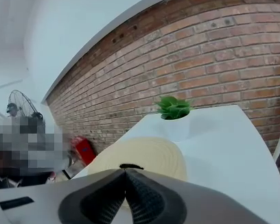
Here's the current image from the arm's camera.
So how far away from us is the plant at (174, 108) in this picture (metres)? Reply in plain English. It's about 0.34 meters away.
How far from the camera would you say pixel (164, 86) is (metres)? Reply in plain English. It's about 0.69 meters away.
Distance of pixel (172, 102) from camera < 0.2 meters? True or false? false
